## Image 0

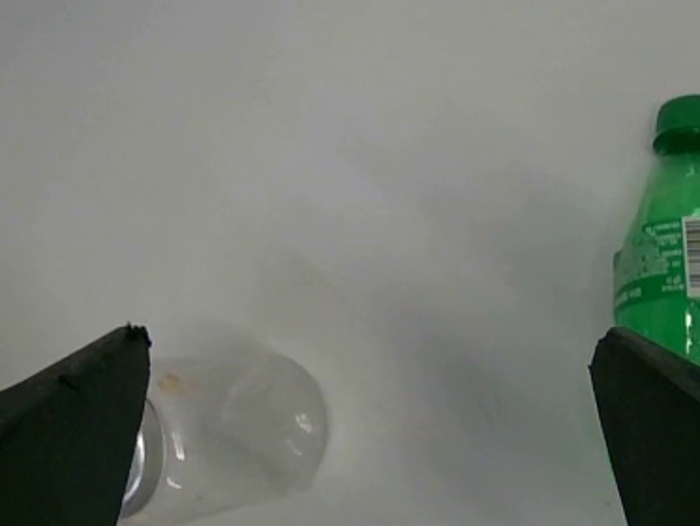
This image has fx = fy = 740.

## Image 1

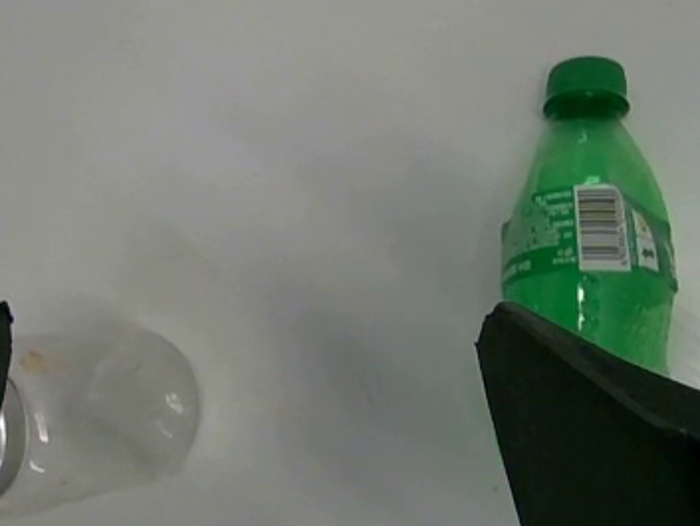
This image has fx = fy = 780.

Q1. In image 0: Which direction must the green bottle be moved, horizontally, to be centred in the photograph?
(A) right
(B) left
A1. (B)

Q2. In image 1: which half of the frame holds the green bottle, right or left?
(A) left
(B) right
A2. (B)

